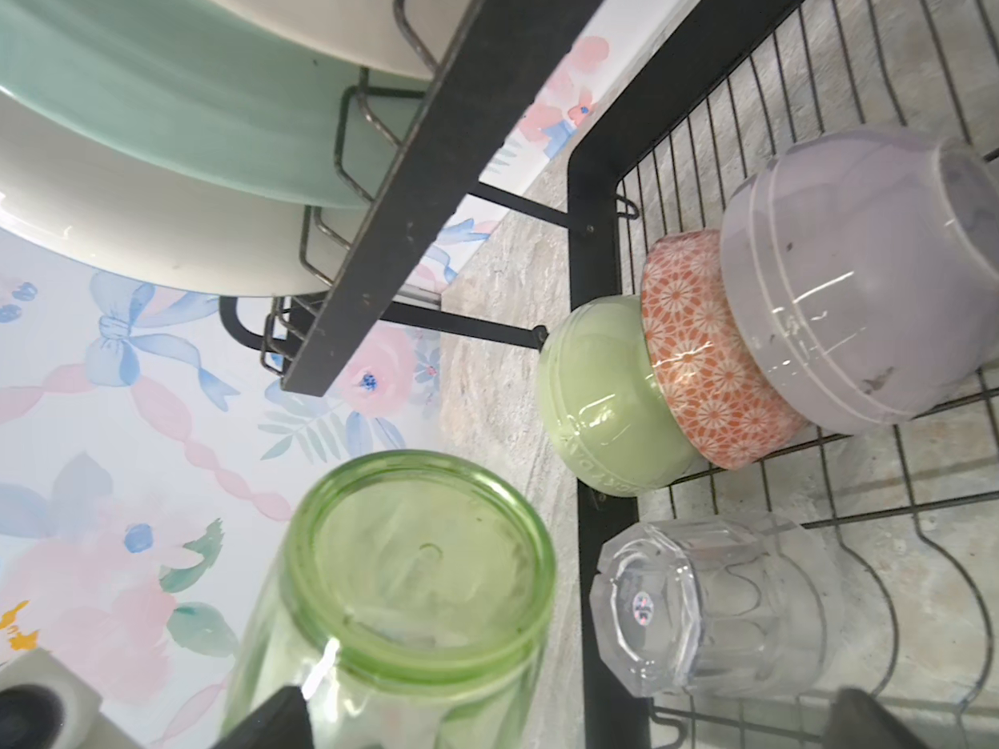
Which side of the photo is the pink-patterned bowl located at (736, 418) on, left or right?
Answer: right
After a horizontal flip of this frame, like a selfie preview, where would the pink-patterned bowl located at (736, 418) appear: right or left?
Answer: left
